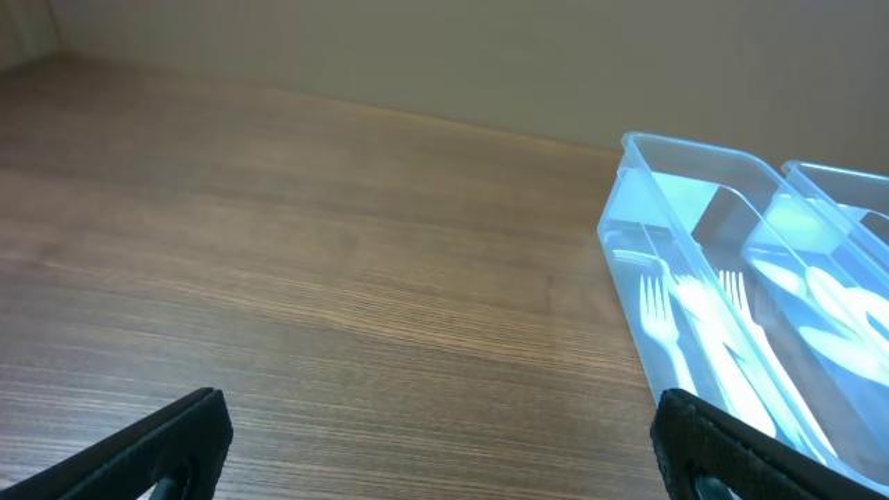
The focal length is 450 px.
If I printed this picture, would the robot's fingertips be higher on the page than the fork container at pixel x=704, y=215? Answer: No.
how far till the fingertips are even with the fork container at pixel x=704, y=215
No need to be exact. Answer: Estimated 0.34 m.
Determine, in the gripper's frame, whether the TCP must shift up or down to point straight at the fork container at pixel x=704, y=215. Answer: Move the gripper down.
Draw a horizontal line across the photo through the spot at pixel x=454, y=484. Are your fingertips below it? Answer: No.
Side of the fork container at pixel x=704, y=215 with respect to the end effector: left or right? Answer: Going by the photo, right.
